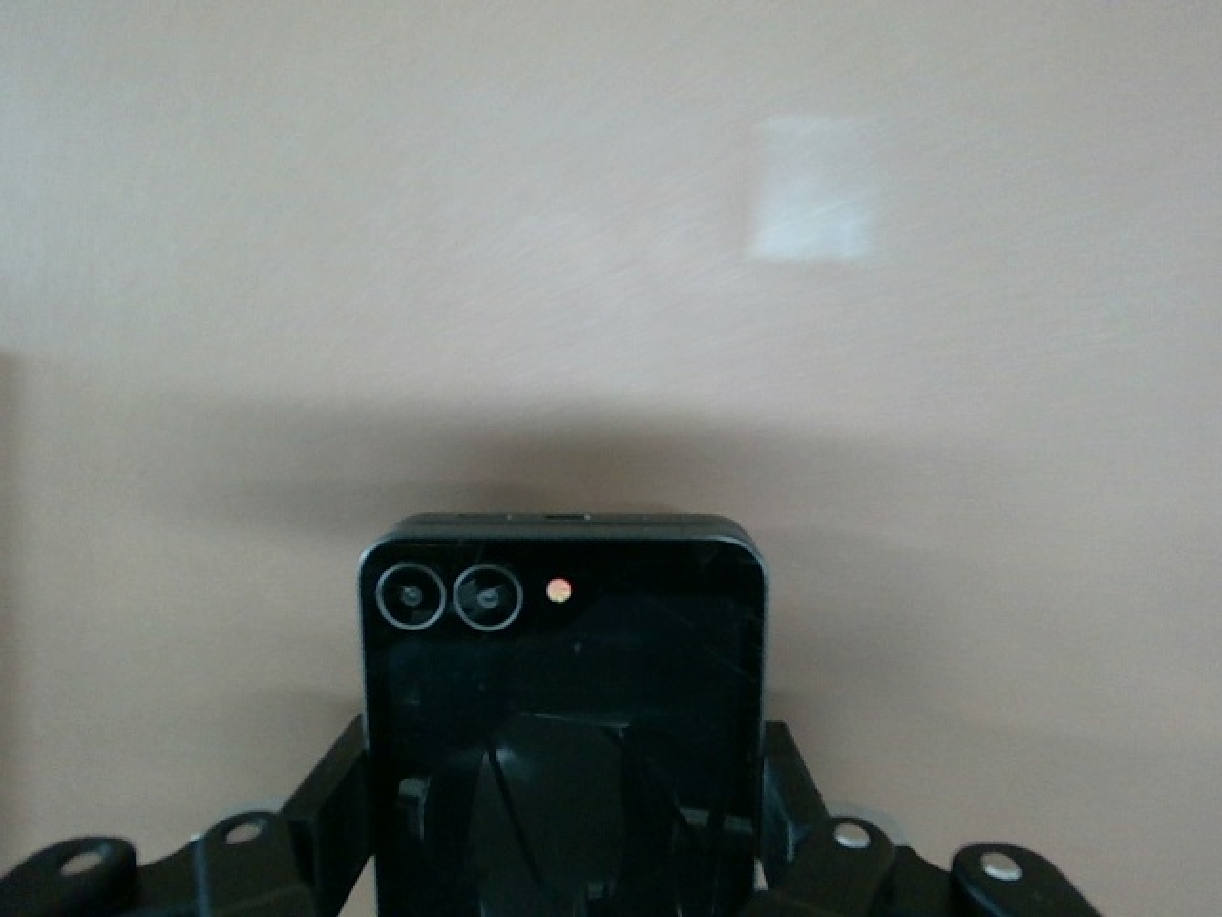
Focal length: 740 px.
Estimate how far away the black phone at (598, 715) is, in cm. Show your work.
Real size ~ 6.9 cm
Opposite edges: (365, 715), (760, 715)
Size in pixels = 760 - 365 = 395 px
Depth = focal length * real size / size in pixels = 740 * 6.9 / 395 = 12.9 cm
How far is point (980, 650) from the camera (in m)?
0.175
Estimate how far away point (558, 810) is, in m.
0.130
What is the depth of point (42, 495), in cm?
17.3
